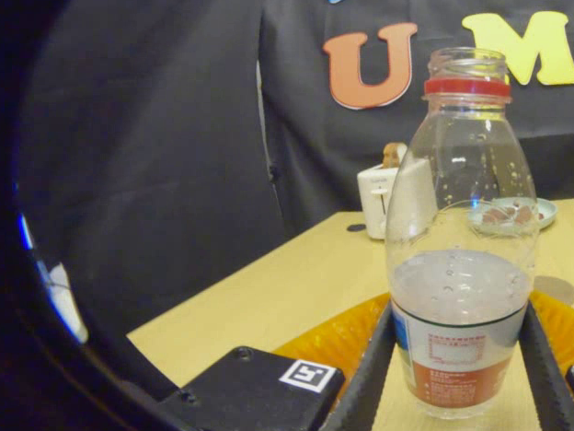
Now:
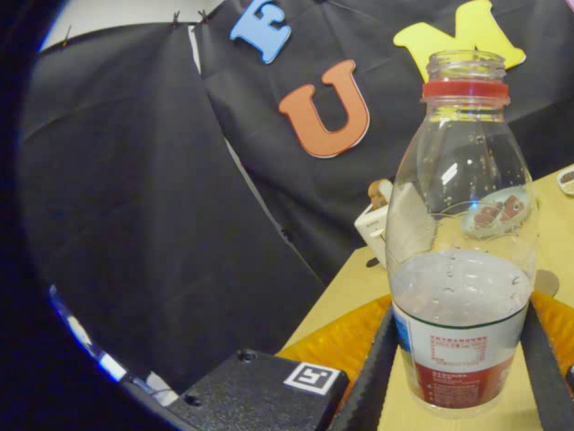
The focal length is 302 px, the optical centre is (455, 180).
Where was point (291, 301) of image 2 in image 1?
[250, 240]
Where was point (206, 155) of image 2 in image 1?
[231, 70]
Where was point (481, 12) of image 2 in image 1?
[555, 24]
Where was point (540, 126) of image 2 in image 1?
[571, 150]
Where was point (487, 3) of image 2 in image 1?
[563, 18]
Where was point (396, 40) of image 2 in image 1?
[465, 21]
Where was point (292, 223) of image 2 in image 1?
[284, 164]
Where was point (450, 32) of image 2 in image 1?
[519, 32]
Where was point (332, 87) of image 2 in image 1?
[385, 43]
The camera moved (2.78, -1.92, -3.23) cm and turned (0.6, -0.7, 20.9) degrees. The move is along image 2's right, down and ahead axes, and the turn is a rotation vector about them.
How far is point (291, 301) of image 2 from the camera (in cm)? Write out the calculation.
In image 1: (250, 240)
Lens distortion: too large to triangulate
Depth ~ 84.5 cm
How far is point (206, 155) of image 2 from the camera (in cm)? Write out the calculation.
In image 1: (231, 70)
Lens distortion: too large to triangulate
Depth ~ 77.2 cm
